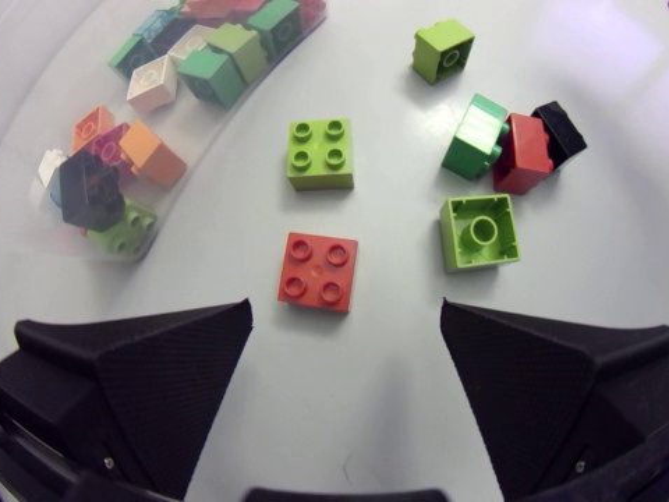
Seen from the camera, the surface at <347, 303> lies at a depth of 13.2 cm.
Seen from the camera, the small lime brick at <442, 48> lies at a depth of 13.7 cm.
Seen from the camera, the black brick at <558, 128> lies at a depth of 12.2 cm.
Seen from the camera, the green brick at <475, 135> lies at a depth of 12.7 cm.
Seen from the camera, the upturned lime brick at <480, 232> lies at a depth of 13.8 cm.
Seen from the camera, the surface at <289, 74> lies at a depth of 18.0 cm.
